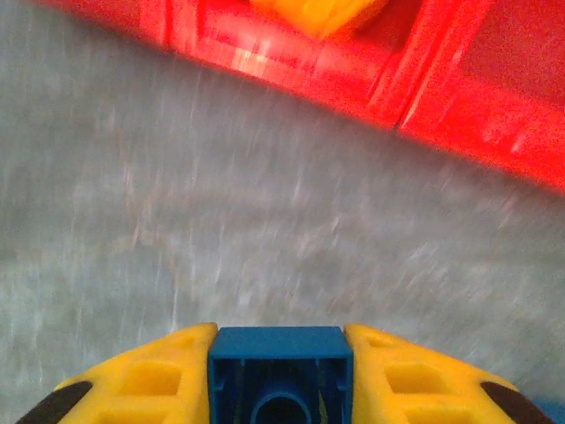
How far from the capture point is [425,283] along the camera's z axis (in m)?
0.180

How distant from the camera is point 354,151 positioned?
7.70 inches

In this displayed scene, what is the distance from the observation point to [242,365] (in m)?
0.080

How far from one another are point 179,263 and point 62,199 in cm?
7.8

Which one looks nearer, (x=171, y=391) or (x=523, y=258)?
(x=171, y=391)

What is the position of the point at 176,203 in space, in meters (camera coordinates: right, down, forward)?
(-0.057, -0.005, 0.197)

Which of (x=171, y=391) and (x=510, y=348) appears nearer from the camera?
(x=171, y=391)

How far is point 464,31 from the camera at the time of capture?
13.4 centimetres

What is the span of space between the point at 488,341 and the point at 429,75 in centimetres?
12.7

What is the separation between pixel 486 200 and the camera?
0.186 m

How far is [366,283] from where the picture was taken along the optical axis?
182 millimetres

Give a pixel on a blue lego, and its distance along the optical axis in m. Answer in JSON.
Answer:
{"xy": [280, 367], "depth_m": 0.087}

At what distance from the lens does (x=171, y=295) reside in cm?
18.7

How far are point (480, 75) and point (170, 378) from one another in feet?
0.689

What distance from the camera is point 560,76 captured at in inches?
7.61

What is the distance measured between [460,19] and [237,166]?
121mm

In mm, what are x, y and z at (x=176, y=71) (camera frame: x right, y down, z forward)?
(-62, -83, 212)

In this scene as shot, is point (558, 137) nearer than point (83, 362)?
Yes
